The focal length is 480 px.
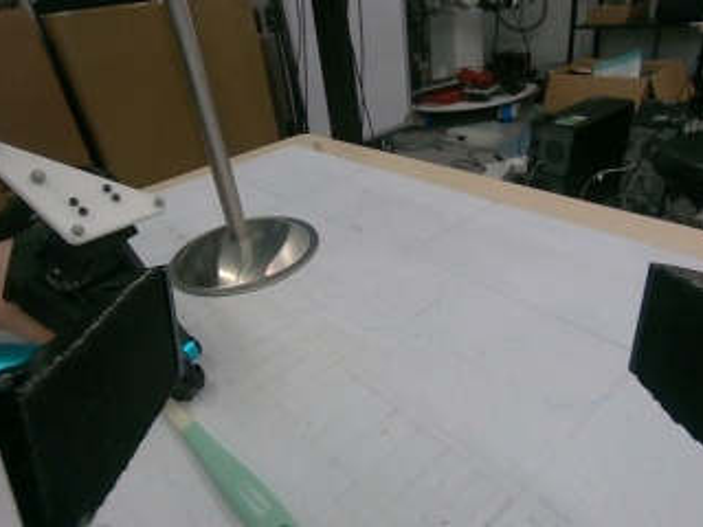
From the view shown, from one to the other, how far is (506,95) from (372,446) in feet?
10.18

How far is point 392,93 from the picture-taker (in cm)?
271.8

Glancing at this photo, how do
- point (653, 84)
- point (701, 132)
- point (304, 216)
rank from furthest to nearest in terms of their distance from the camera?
point (653, 84), point (701, 132), point (304, 216)

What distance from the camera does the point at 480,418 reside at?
0.865 ft

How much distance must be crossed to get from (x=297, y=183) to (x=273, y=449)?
0.41m

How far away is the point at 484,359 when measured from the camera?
303 millimetres

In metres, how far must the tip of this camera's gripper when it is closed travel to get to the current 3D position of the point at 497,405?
0.19

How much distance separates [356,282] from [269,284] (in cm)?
7.7

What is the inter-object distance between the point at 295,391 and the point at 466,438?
108mm

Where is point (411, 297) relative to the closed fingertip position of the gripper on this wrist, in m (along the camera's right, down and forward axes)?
(0.038, 0.020, 0.259)

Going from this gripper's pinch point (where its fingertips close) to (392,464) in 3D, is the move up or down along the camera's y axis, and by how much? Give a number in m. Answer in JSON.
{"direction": "down", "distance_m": 0.098}

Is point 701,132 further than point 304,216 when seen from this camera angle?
Yes

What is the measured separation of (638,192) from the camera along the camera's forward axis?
1.64 metres

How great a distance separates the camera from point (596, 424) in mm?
250

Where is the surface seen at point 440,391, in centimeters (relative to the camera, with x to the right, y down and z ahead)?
(5.3, 7.7, 28.4)

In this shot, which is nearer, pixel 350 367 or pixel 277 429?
pixel 277 429

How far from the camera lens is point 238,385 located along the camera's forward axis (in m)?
0.31

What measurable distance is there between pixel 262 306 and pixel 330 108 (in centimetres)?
129.7

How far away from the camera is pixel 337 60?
4.780 ft

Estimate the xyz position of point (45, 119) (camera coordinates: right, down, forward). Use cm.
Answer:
(-112.6, -52.9, 174.5)

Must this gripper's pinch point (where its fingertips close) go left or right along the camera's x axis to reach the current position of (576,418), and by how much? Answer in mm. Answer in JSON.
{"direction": "right", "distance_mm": 112}

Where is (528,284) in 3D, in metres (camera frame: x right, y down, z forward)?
(0.135, 0.016, 0.365)

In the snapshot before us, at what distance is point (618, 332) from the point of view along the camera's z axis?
0.31 meters

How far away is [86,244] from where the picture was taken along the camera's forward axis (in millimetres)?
262

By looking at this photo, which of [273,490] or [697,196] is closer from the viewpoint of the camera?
[273,490]

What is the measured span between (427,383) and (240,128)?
1.94m

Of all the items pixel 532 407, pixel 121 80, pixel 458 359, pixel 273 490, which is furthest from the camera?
pixel 121 80
